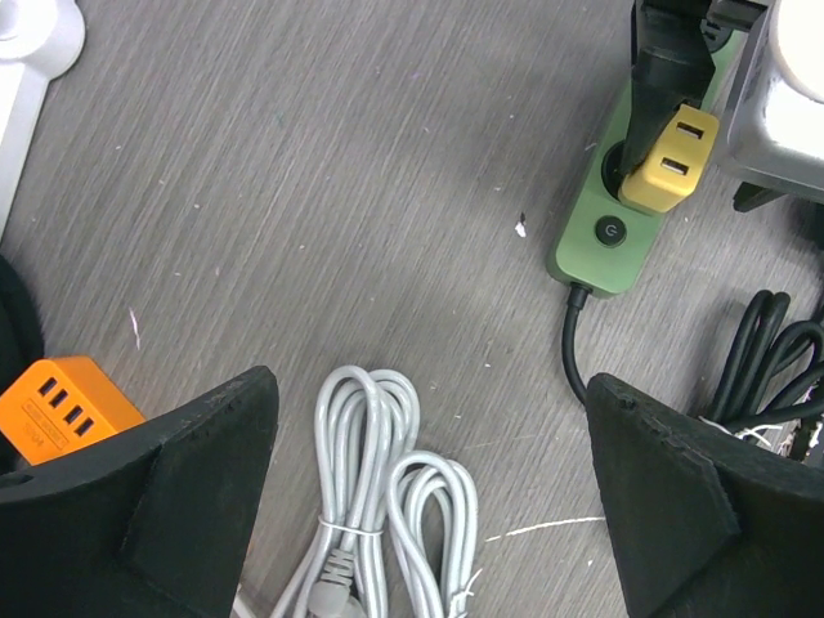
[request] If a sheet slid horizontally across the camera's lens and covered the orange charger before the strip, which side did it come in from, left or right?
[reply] left
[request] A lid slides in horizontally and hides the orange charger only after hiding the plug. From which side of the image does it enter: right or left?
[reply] right
